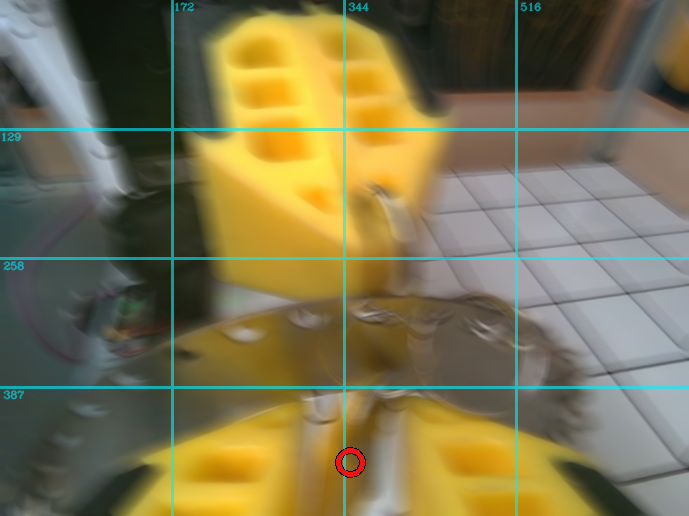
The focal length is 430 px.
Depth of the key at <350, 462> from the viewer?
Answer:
About 8.4 centimetres
